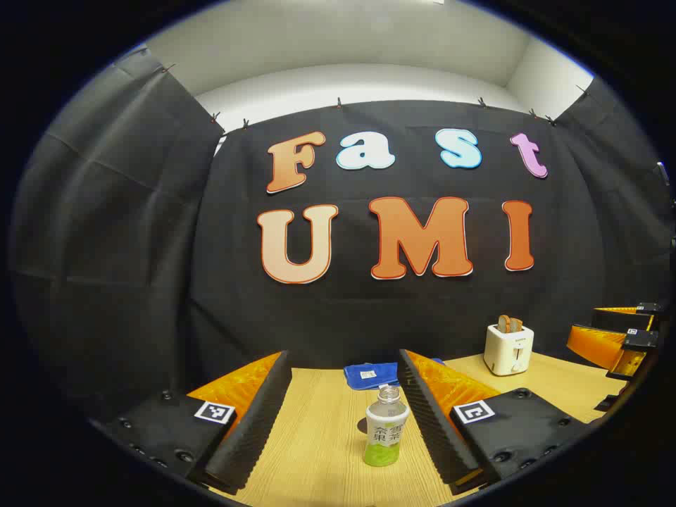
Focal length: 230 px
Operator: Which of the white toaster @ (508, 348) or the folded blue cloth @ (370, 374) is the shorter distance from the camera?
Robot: the white toaster
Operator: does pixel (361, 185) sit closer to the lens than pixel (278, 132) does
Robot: yep
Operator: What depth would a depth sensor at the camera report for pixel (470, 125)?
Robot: about 809 mm
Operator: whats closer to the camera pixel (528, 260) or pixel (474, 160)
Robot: pixel (528, 260)
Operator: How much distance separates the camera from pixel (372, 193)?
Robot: about 810 mm
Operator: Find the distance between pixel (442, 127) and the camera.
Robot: about 836 mm
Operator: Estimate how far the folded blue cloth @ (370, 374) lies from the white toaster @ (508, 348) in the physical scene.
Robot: about 458 mm
